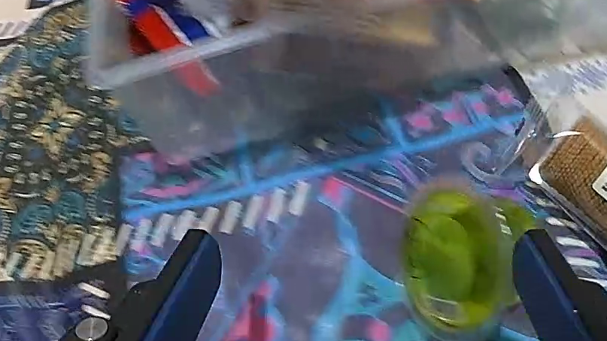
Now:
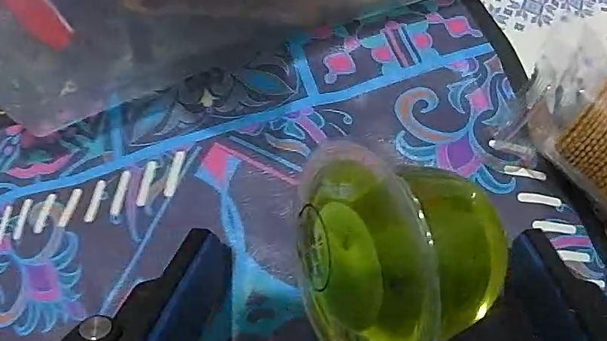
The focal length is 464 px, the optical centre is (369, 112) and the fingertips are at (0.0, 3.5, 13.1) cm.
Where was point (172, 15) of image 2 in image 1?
[300, 80]
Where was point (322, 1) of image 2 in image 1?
[406, 73]
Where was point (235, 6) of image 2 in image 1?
[349, 77]
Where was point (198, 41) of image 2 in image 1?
[309, 98]
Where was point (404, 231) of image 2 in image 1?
[489, 233]
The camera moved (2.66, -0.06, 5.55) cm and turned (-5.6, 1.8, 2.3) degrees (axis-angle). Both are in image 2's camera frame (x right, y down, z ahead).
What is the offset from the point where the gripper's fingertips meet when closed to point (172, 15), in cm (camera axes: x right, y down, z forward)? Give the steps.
Same point in image 1: (300, 80)
Lens distortion: too large to triangulate
Estimated depth ≈ 12.2 cm
Right of the camera ≈ -5.6 cm
Down from the camera ≈ -2.8 cm
Offset = (right, down, depth) − fingertips = (-5.6, -2.8, 12.2) − (0.0, 3.5, 13.1) = (-5.6, -6.3, -0.9) cm
Between the fingers? no
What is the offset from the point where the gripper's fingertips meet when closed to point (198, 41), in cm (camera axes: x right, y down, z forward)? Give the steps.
Same point in image 1: (309, 98)
Lens distortion: too large to triangulate
Estimated depth ≈ 13.8 cm
Right of the camera ≈ -5.4 cm
Down from the camera ≈ -2.2 cm
Offset = (right, down, depth) − fingertips = (-5.4, -2.2, 13.8) − (0.0, 3.5, 13.1) = (-5.4, -5.7, 0.7) cm
Between the fingers? no
